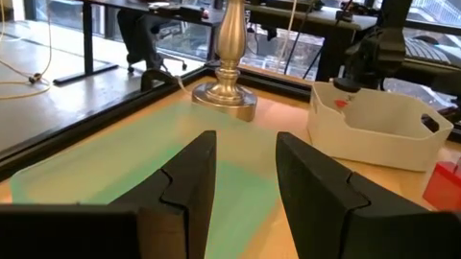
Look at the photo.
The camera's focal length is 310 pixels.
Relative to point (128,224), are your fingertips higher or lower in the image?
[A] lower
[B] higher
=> [B] higher
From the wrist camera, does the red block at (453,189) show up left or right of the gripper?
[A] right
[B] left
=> [A] right
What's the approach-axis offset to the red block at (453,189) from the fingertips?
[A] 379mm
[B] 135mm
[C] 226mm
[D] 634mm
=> [C] 226mm
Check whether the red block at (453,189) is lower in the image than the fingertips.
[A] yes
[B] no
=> [A] yes
